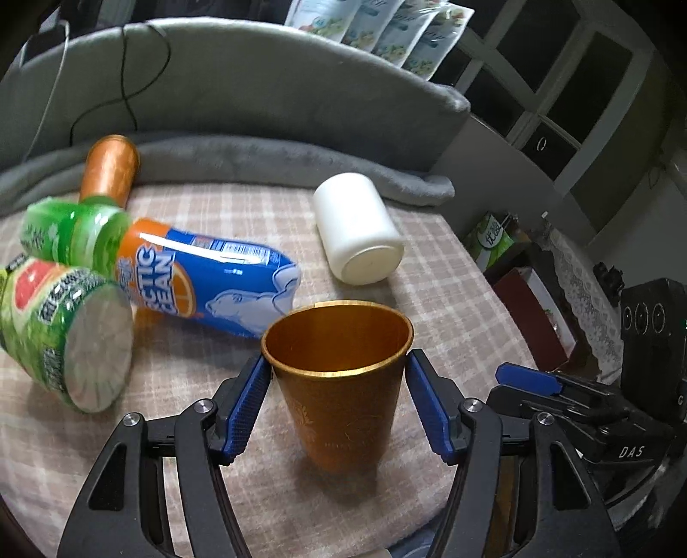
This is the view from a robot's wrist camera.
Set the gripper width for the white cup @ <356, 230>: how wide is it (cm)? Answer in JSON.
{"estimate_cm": 6.8}
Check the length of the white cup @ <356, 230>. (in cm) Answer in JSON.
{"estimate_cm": 11.8}
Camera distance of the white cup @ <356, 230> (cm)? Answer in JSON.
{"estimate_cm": 22.3}
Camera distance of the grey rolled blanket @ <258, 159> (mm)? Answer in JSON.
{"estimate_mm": 290}
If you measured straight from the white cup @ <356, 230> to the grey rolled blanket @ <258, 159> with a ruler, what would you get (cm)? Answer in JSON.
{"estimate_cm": 17.1}
